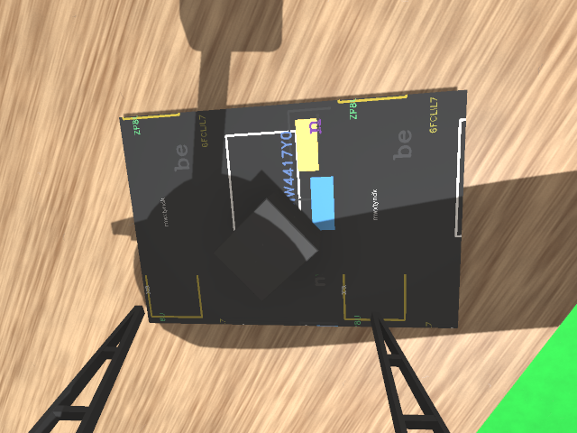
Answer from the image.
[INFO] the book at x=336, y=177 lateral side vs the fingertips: right
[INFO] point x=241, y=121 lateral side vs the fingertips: left
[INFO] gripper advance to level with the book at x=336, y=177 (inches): 3
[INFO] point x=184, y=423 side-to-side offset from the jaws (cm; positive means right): -7
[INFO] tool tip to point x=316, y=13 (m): 0.17
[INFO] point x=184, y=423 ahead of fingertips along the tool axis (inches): 1
